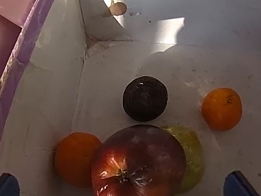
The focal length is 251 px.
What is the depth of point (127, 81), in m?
0.253
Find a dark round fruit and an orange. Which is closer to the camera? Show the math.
Dark round fruit: pixel (145, 98), depth ≈ 21.9 cm
Orange: pixel (76, 159), depth ≈ 18.7 cm
Depths: 18.7 < 21.9
Closer to the camera: orange
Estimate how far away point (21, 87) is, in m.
0.143
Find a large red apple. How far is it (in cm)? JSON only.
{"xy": [138, 169], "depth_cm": 14.6}
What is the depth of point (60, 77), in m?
0.199
